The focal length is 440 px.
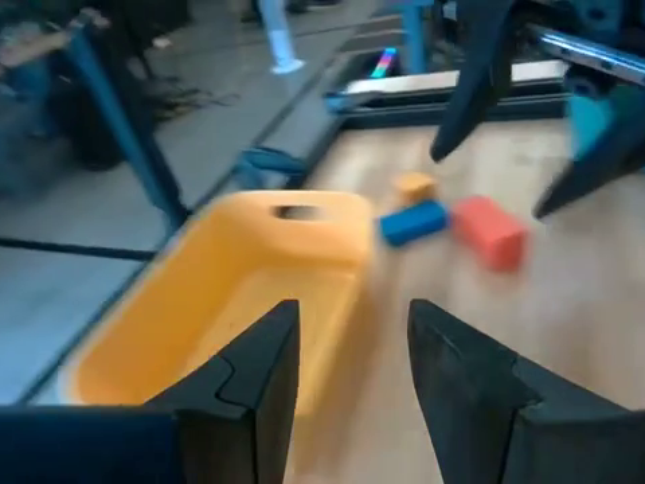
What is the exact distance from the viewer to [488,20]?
0.21 metres

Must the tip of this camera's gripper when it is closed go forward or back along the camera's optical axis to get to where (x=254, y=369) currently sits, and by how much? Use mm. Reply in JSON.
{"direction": "back", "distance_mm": 40}

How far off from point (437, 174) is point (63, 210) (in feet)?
9.33

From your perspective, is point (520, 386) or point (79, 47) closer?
point (520, 386)

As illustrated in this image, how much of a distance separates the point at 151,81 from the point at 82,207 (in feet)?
7.14

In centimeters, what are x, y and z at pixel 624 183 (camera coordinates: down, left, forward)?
(-5.1, -26.5, 38.3)

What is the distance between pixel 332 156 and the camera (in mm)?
553

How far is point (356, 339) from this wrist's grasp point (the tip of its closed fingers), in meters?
0.22

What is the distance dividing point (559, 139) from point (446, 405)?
46.2 centimetres

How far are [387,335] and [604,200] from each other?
0.23 metres

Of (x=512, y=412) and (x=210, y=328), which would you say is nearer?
(x=512, y=412)

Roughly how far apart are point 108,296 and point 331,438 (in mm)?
1891

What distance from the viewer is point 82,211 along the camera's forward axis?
262.3 centimetres

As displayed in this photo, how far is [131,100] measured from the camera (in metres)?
1.66

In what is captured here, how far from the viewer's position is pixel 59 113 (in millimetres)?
2911

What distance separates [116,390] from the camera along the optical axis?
0.887ft

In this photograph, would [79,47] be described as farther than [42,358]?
No

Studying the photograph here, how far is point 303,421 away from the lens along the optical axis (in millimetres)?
225

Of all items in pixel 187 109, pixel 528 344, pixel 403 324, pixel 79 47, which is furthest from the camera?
pixel 187 109

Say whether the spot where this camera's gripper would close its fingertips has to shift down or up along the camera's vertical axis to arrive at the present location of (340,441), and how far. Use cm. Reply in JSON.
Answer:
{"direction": "down", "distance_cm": 10.1}

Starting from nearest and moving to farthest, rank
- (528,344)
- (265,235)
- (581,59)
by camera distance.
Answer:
(581,59) → (528,344) → (265,235)

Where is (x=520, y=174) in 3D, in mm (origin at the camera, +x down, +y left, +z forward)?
(-67, -196, 431)

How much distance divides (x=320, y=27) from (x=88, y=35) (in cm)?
369.3

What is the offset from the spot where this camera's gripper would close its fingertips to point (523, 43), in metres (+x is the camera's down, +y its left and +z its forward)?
(-0.122, -0.094, 0.114)

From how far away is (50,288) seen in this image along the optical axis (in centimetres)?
205.3

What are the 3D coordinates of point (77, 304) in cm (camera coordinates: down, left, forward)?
(27.7, 108.6, 190.6)

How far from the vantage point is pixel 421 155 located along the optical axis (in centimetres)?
50.4
